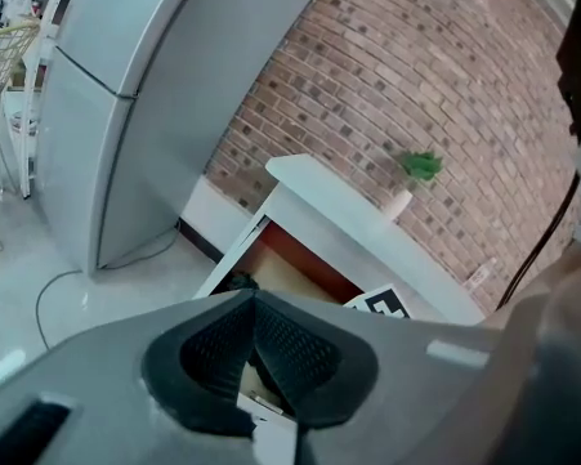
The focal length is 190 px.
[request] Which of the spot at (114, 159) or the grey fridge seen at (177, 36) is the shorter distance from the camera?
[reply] Closer: the grey fridge seen at (177, 36)
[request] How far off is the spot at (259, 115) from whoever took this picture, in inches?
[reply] Roughly 28.9 inches from the viewpoint.
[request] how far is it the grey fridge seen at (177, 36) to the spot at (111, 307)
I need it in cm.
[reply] Roughly 86.0 centimeters in a straight line.
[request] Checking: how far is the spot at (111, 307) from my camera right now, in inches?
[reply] Its depth is about 20.7 inches.
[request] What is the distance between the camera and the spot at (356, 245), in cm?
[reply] I'd estimate 31.2 centimeters.
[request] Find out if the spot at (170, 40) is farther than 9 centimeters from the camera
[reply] yes
